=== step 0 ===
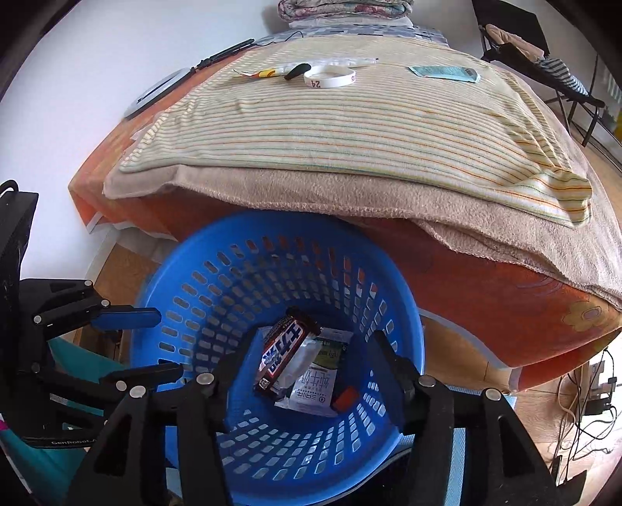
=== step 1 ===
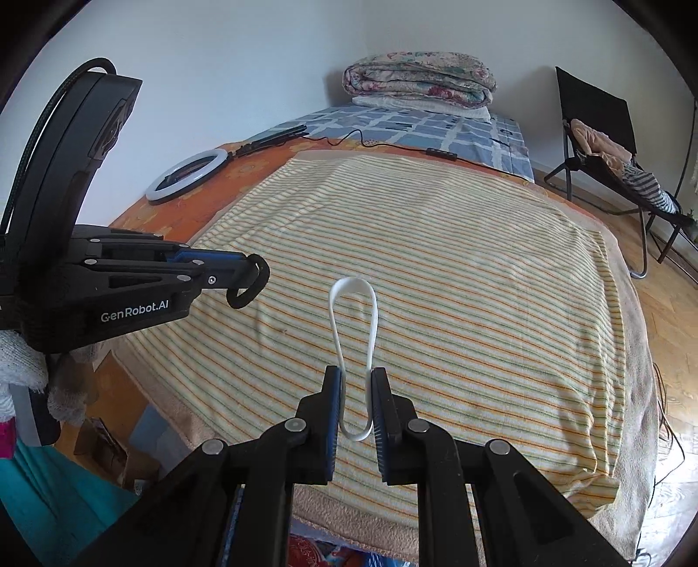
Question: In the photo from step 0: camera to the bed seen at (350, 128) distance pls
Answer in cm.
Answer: 15.9 centimeters.

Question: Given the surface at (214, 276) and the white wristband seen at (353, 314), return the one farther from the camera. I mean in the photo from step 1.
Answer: The white wristband seen at (353, 314).

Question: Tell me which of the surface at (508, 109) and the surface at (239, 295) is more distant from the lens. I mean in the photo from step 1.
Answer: The surface at (508, 109).

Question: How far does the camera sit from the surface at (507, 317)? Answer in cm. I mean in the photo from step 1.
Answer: 22.0 centimeters.

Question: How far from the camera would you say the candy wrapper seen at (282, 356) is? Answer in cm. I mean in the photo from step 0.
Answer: 34.7 centimeters.

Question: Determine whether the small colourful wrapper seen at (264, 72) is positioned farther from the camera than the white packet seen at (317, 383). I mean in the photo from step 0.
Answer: No.

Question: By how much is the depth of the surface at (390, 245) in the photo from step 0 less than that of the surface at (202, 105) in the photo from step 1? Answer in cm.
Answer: 44.5 centimeters.

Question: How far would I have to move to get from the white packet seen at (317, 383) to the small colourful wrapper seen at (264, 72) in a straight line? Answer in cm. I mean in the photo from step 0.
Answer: 45.1 centimeters.

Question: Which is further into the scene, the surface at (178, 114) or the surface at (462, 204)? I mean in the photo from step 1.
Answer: The surface at (178, 114).

